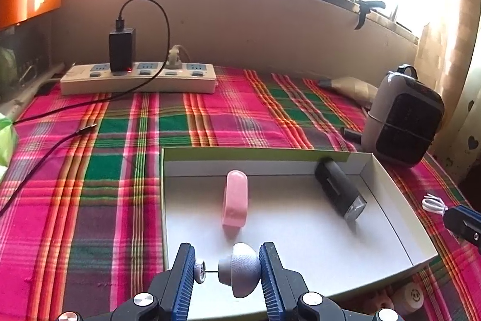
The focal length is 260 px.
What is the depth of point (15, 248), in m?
0.15
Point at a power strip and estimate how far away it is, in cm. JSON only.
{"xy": [195, 76], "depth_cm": 36.7}
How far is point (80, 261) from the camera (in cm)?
16.5
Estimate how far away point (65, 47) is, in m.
0.41
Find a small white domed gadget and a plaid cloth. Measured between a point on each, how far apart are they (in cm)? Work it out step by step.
Small white domed gadget: pixel (238, 269), depth ≈ 10.5 cm
Plaid cloth: pixel (77, 243), depth ≈ 17.5 cm
Offset in the image plane ≈ 12.4 cm
Depth offset = 17.5 - 10.5 = 7.0 cm
Straight-line distance = √(offset in the image plane² + depth offset²) = √(12.4² + 7.0²) = 14.2 cm
